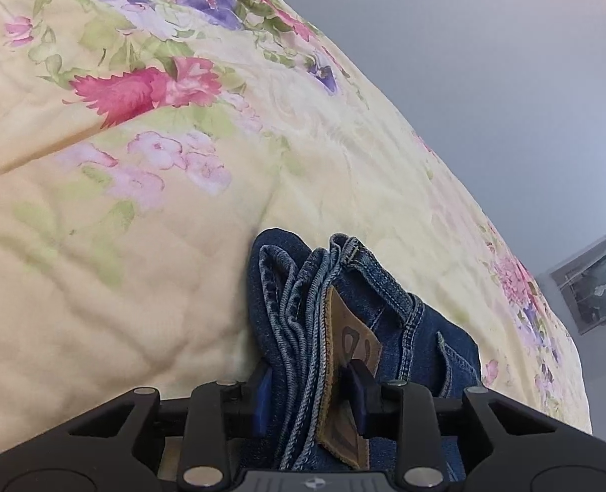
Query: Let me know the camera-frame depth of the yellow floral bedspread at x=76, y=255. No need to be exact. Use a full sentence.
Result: From the lens, the yellow floral bedspread at x=76, y=255 is about 5 in away.
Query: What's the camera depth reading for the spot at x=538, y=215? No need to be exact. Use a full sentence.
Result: The camera sees the spot at x=538, y=215 at a depth of 76 in.
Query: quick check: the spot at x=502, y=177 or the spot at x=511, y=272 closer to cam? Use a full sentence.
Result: Looking at the spot at x=502, y=177 and the spot at x=511, y=272, what sits nearer the lens is the spot at x=511, y=272.
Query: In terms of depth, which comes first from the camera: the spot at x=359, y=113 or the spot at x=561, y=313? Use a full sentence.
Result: Comparing how far the spot at x=359, y=113 and the spot at x=561, y=313 are from the camera, the nearer is the spot at x=359, y=113.
